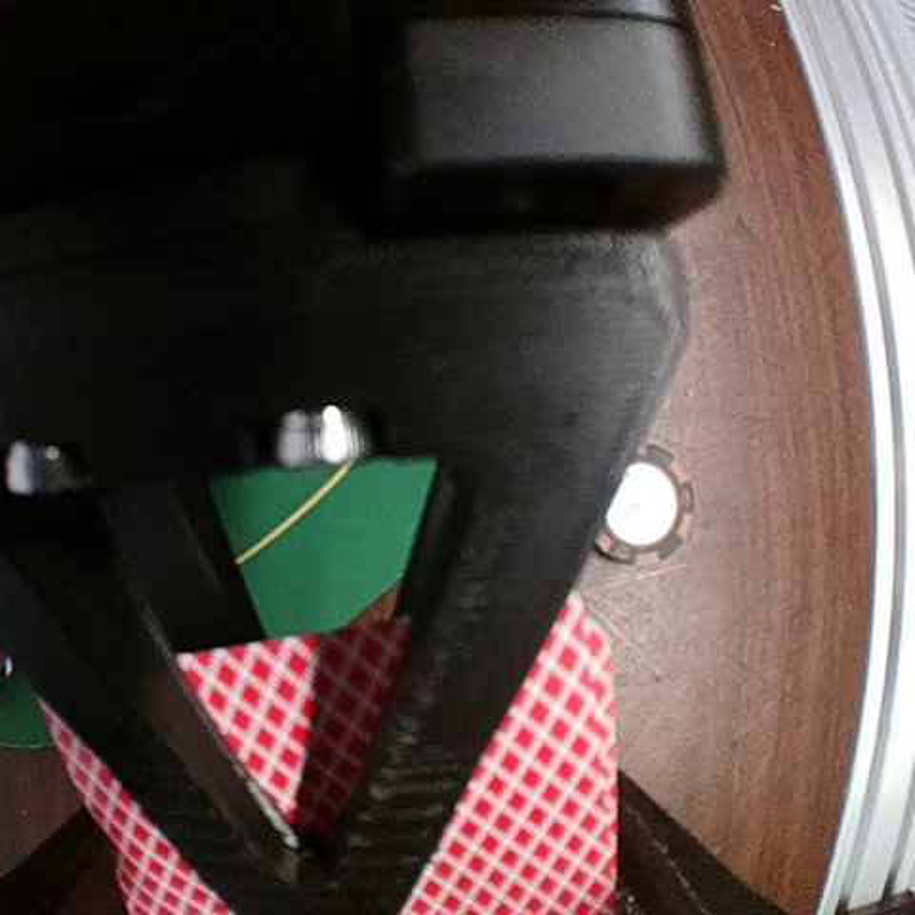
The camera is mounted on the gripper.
Q1. Along the approach direction, how far is the chip past the fingertips, in millimeters?
A1. 110

Q2. Sideways adjustment for the chip, in millimeters? Use signs: + is left.
A2. -89

